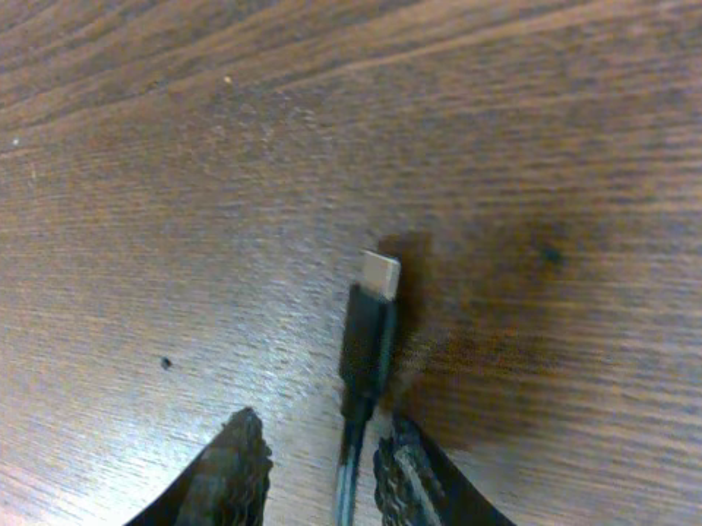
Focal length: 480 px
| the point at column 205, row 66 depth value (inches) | 3.8 |
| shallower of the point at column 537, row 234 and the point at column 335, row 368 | point at column 537, row 234 |
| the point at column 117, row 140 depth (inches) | 4.6 |
